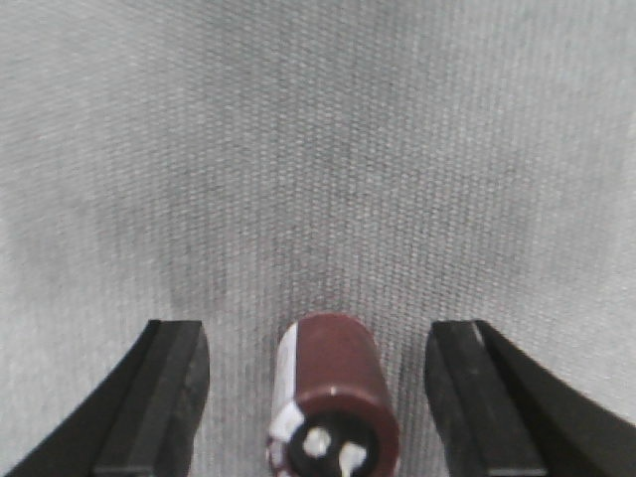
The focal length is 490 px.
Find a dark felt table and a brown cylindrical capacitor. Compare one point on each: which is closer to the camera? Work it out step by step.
Dark felt table: at (318, 148), depth: about 12.8 cm
Brown cylindrical capacitor: at (336, 387), depth: about 10.6 cm
Compare the depths: 10.6 < 12.8
Answer: brown cylindrical capacitor
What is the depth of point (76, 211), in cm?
13.0
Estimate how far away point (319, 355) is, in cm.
11.7
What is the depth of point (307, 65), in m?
0.124
